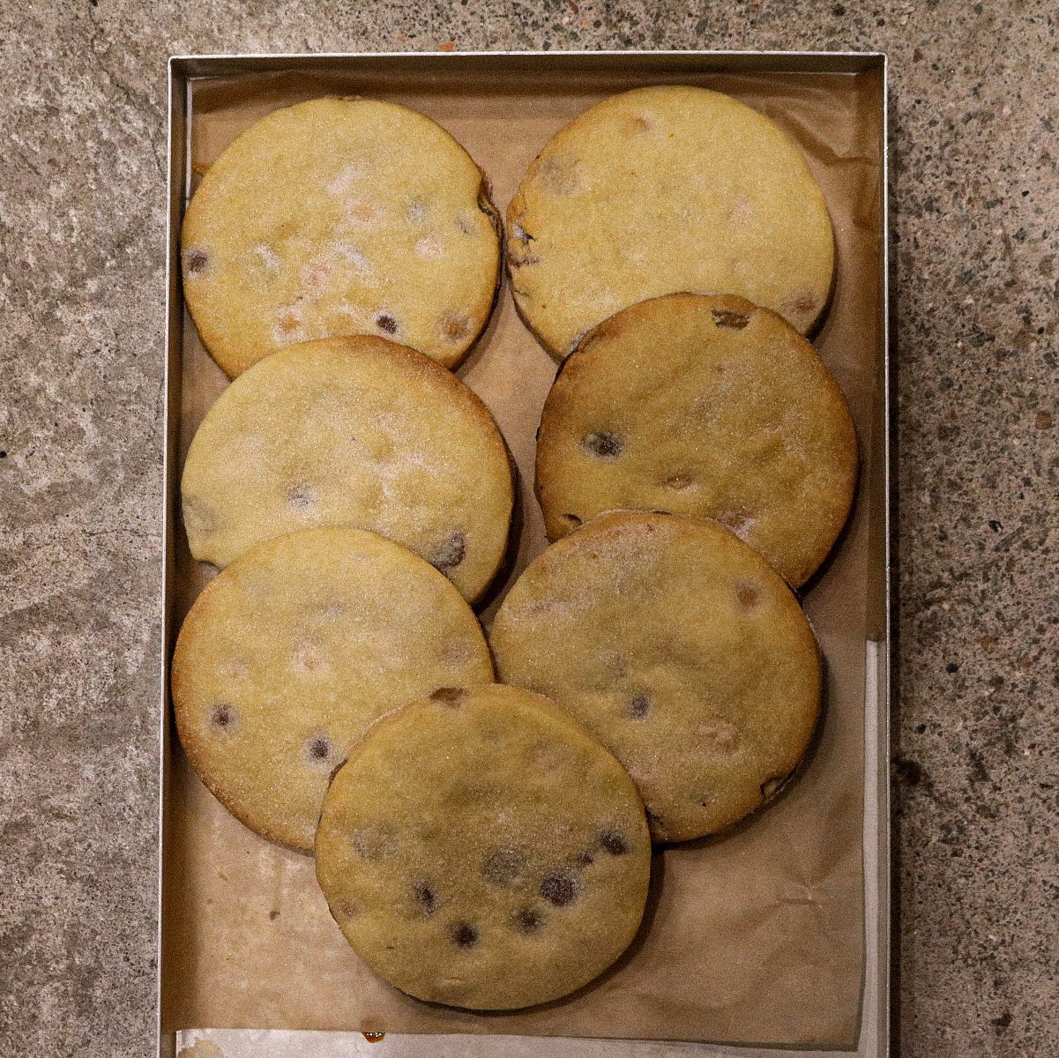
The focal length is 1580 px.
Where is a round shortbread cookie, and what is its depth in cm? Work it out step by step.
Pixel: (484, 849)
Edges: (338, 773), (637, 929)
Size in pixels = √((637 − 338)² + (929 − 773)²) = 337 px
True size ≈ 8.5 cm
Distance from the camera = focal length × true size ÷ size in pixels = 1580 × 8.5 ÷ 337 = 39.9 cm
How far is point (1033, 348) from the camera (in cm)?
44.0
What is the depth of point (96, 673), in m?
0.45
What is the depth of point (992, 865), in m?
0.44
